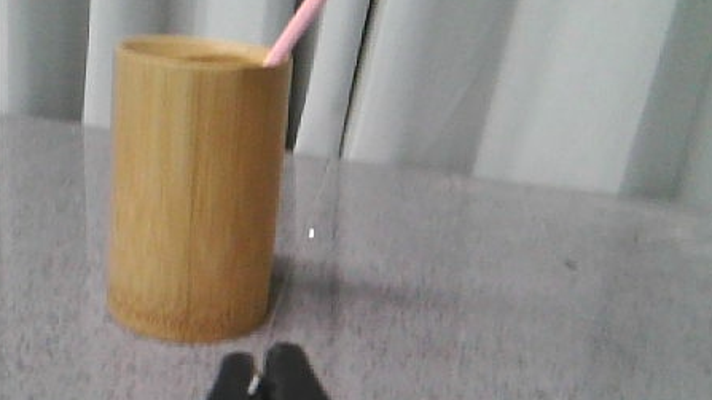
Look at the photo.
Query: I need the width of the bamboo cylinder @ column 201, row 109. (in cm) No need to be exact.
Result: 7 centimetres wide.
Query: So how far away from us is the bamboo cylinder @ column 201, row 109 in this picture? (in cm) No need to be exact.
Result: Roughly 32 centimetres from the viewpoint.
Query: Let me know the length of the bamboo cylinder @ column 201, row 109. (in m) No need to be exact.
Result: I'd say 0.15 metres.
